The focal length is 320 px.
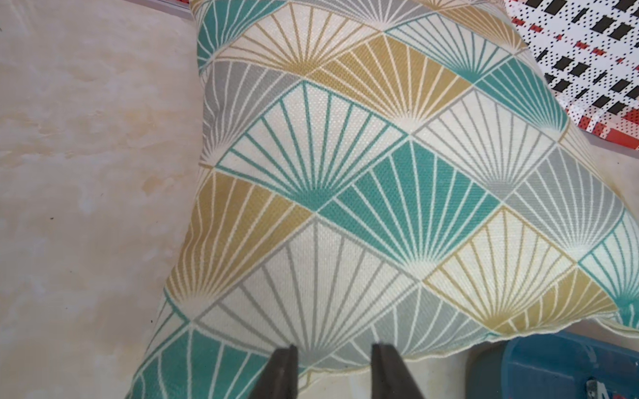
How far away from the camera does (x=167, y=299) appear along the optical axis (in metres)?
0.183

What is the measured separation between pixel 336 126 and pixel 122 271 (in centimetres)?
22.0

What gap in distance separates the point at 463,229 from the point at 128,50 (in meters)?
0.409

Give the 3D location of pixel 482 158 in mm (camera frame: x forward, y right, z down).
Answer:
(209, 108, -26)

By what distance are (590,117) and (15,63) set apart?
0.843 metres

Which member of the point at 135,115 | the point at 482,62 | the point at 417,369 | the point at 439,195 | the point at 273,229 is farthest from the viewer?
the point at 135,115

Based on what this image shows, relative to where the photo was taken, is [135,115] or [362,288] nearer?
[362,288]

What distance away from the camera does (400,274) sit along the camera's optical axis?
18.7cm

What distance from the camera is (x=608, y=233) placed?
0.756ft

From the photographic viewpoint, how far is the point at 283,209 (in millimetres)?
176

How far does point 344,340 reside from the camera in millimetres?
185

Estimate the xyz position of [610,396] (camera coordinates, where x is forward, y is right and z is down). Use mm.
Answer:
(326, 292, 184)

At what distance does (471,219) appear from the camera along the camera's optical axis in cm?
19.9

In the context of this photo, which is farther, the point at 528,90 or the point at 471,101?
the point at 528,90

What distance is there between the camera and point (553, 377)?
1.052 ft

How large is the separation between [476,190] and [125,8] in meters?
0.464

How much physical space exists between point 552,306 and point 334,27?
239 mm

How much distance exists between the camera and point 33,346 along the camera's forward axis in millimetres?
249

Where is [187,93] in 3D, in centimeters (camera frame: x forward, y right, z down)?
(37.8, -15.2, -11.6)

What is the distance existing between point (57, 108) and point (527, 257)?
435 millimetres

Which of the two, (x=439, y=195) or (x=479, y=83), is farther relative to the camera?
(x=479, y=83)

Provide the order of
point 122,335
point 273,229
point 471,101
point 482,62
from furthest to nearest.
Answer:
point 122,335 → point 482,62 → point 471,101 → point 273,229

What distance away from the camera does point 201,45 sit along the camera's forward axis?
0.265m
